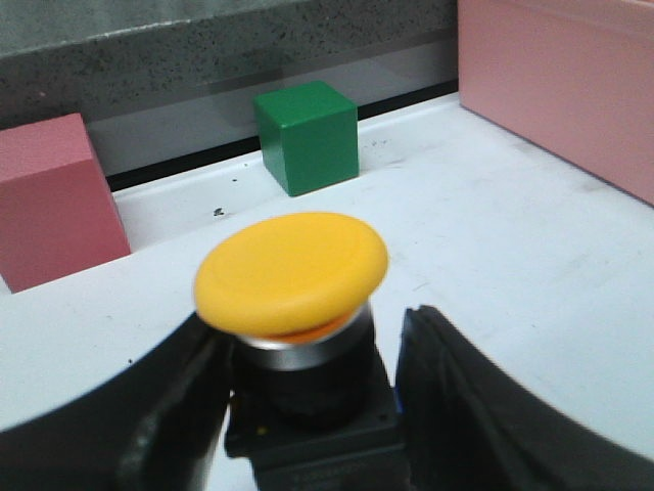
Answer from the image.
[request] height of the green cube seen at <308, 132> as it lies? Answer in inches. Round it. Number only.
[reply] 2
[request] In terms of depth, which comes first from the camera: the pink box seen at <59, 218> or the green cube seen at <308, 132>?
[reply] pink box
